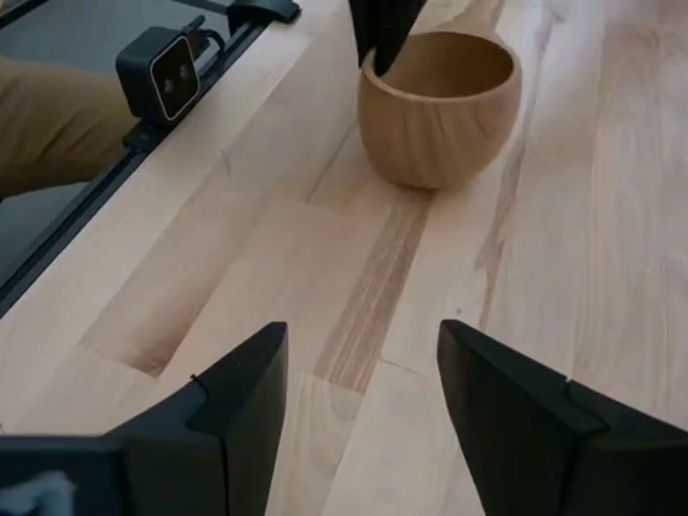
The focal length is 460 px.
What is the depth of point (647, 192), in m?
0.307
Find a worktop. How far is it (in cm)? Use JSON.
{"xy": [660, 215], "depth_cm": 29.6}
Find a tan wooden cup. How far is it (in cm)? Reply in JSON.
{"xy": [439, 106], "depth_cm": 25.1}
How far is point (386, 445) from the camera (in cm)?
20.9
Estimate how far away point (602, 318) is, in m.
0.251
